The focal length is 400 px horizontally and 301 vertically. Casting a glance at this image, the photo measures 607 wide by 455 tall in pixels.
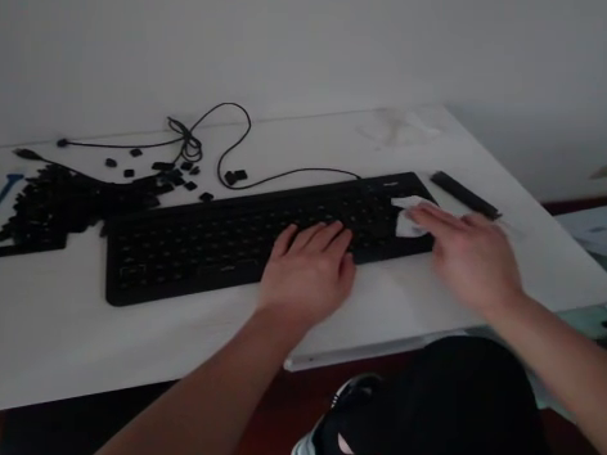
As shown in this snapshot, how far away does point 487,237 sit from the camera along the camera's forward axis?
0.437 meters

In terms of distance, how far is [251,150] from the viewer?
601 millimetres

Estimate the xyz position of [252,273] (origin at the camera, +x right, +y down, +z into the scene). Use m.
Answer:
(-0.059, 0.065, 0.482)

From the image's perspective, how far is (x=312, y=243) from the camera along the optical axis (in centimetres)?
47.3

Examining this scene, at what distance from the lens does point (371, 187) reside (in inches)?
21.80

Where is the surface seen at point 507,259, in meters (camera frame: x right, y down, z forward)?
(0.199, 0.036, 0.437)

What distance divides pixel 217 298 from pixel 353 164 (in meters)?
0.301

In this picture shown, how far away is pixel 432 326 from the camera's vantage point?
0.464 m

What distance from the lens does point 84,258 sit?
1.586 ft

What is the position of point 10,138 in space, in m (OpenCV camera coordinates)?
(-0.458, -0.178, 0.566)

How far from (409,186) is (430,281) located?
165mm

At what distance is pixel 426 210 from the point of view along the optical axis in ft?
1.604

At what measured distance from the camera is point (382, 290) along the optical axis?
481mm

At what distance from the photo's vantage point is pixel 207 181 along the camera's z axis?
560 mm

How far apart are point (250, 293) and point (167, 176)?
9.68 inches
